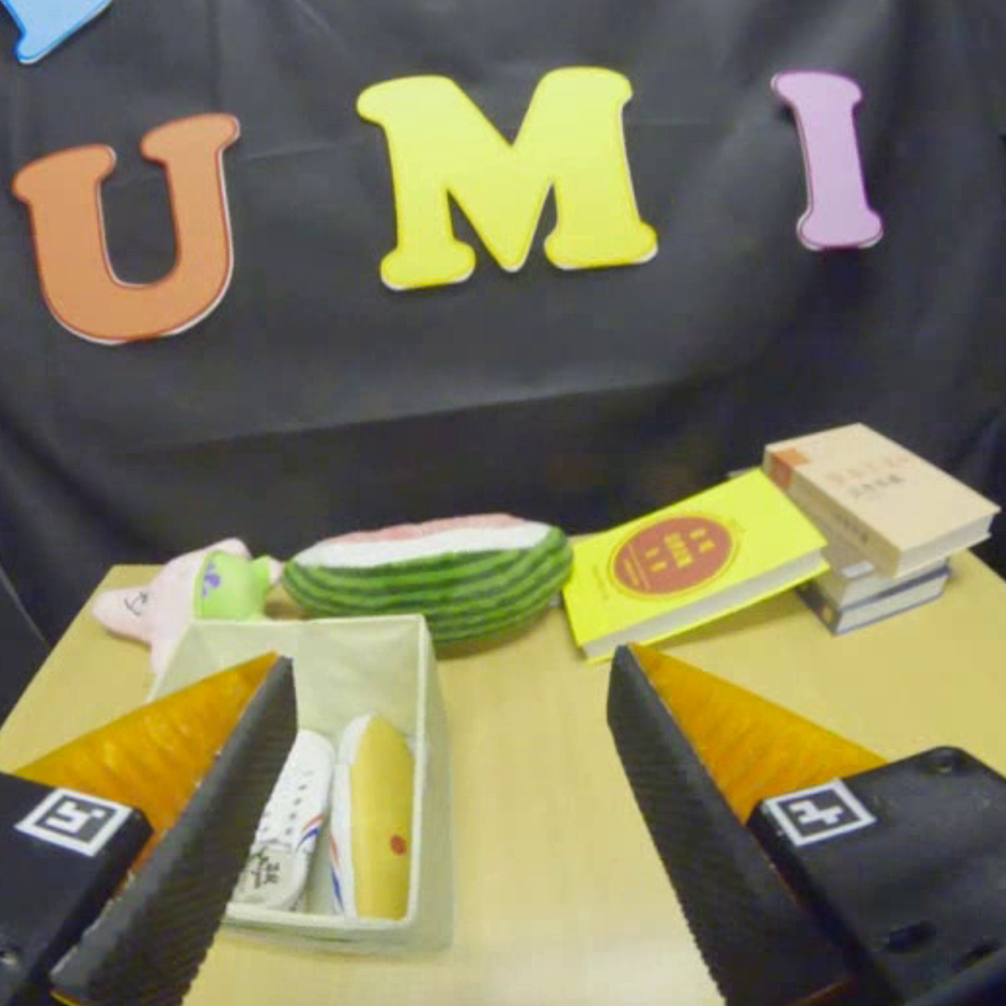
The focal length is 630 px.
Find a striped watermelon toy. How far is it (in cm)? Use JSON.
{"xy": [469, 569], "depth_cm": 56.0}
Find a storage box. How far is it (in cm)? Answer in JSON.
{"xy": [366, 666], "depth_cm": 43.5}
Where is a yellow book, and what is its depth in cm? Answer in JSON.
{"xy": [728, 545], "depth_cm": 58.3}
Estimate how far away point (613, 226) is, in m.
0.740
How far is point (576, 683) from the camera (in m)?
0.546
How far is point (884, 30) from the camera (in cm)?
58.7
